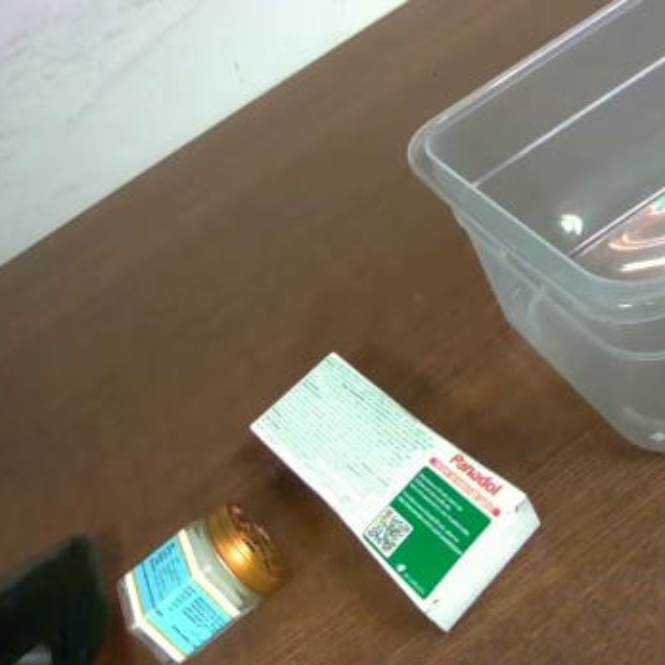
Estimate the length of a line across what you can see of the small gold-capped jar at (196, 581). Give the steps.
Real span ≈ 3.8 cm
Endpoints: (165, 542), (230, 622)
Span in the image = √((230 - 165)² + (622 - 542)²) = 103 px
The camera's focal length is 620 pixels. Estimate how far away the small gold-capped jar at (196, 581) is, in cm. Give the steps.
Depth = focal length × real span / span in the image = 620 × 3.8 / 103 = 22.9 cm
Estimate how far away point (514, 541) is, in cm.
21.4
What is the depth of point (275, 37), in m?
0.564
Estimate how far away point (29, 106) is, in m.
0.508
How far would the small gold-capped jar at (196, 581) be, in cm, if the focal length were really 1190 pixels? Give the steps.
Depth = focal length × real span / span in the image = 1190 × 3.8 / 103 = 43.9 cm
